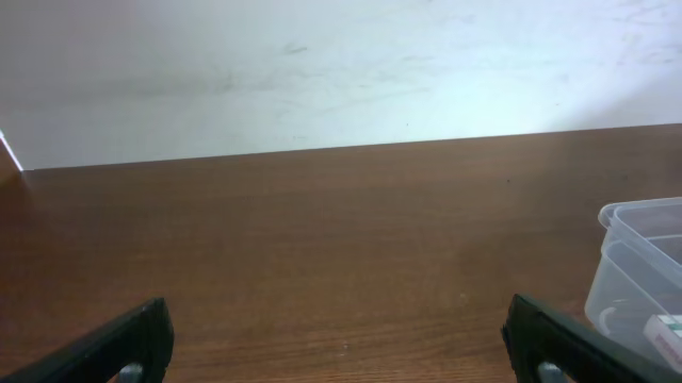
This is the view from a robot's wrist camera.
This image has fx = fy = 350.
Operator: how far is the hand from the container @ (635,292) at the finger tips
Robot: 11 inches
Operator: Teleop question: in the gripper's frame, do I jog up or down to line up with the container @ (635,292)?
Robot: down
